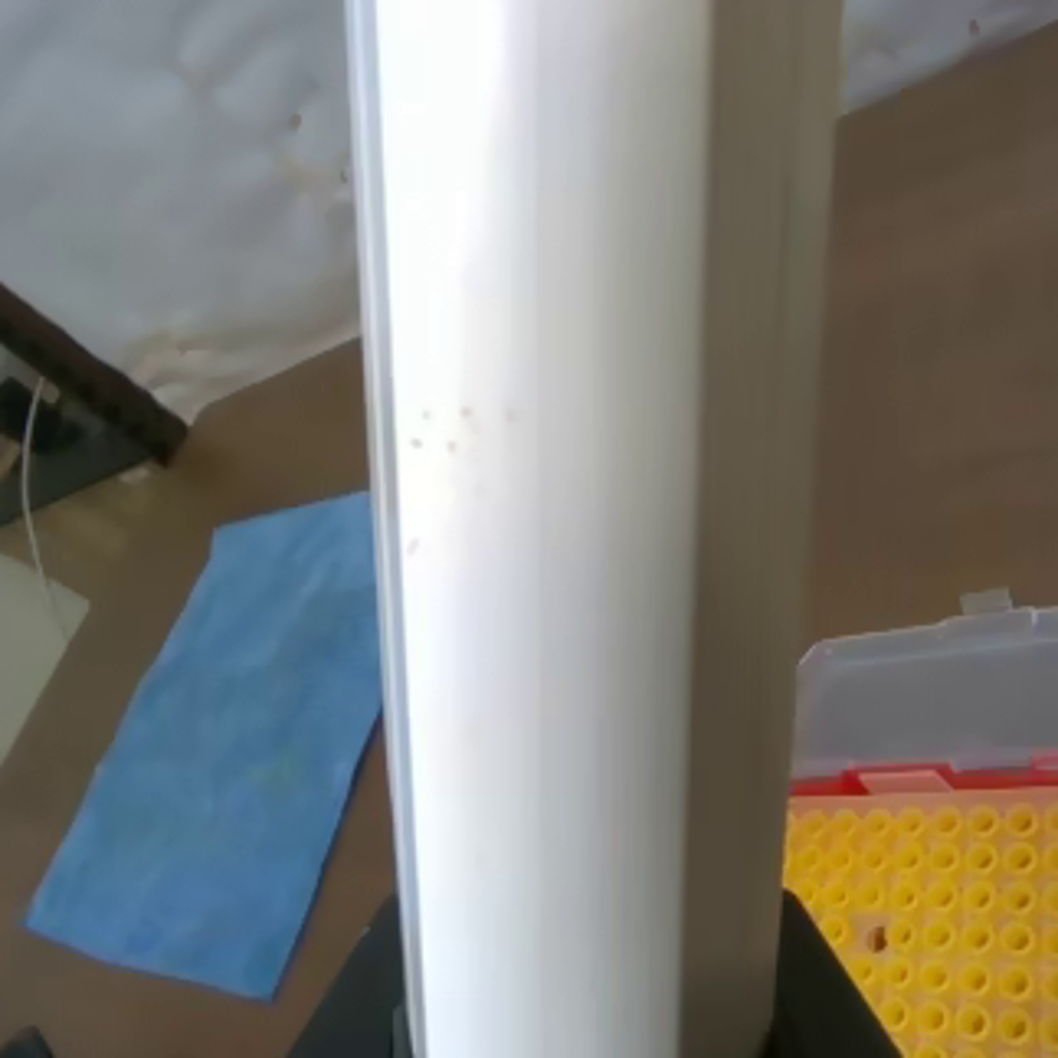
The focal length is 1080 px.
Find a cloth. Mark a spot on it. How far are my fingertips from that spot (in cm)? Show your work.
Where the fingertips would meet: pixel (583, 959), depth ≈ 9.7 cm
Cloth: pixel (175, 895), depth ≈ 58.9 cm
Forward = object depth − fingertip depth = 58.9 − 9.7 = 49.2 cm
Right of the fingertips ≈ -22.3 cm
Down from the fingertips ≈ 14.0 cm
Total distance = √(forward² + right² + down²) = √(49.2² + (-22.3)² + 14.0²) = 55.8 cm
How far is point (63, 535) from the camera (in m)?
1.638
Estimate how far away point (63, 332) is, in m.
1.007
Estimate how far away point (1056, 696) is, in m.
0.321
